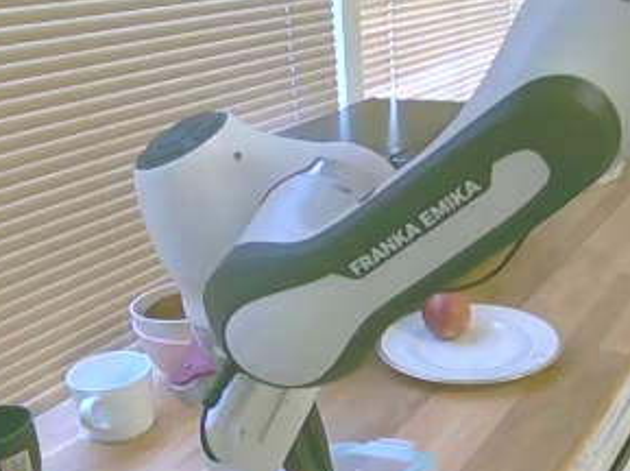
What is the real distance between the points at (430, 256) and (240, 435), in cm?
23.4
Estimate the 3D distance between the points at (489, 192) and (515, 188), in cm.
1.3
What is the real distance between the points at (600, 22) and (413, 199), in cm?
11.6
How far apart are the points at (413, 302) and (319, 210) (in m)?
0.091
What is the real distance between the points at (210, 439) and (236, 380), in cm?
5.1
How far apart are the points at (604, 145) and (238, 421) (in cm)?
32.3
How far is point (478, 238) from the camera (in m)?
0.432
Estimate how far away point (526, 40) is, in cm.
40.8
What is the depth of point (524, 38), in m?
0.410
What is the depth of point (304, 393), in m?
0.697
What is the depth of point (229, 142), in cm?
54.0
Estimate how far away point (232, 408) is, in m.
0.615
